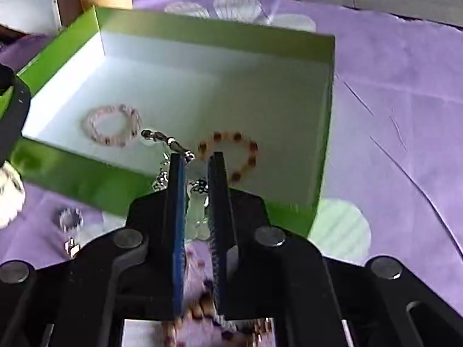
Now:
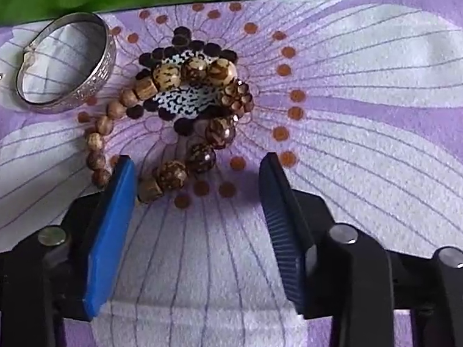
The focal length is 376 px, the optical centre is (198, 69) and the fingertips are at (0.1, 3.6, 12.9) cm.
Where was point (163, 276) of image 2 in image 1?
out of view
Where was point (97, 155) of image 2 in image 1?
[171, 340]
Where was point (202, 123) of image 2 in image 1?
[239, 335]
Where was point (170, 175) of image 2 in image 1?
out of view
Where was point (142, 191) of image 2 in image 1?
out of view
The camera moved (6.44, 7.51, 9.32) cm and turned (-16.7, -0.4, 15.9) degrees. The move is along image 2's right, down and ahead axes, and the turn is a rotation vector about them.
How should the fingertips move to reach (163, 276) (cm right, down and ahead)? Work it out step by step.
Match in image 1: out of view, so can't triangulate
Depth ≈ 11.6 cm
Right of the camera ≈ -1.2 cm
Down from the camera ≈ 7.2 cm
From the fingertips = (right, down, depth) − fingertips = (-1.2, 7.2, 11.6) − (0.1, 3.6, 12.9) = (-1.3, 3.6, -1.3) cm
Is that point where the fingertips would close? no
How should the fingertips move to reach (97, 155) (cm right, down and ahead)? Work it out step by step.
Match in image 1: (171, 340)
Lens distortion: too large to triangulate
Depth ≈ 14.4 cm
Right of the camera ≈ -4.0 cm
Down from the camera ≈ 3.4 cm
From the fingertips = (right, down, depth) − fingertips = (-4.0, 3.4, 14.4) − (0.1, 3.6, 12.9) = (-4.1, -0.2, 1.5) cm
Is that point where the fingertips would close? maybe
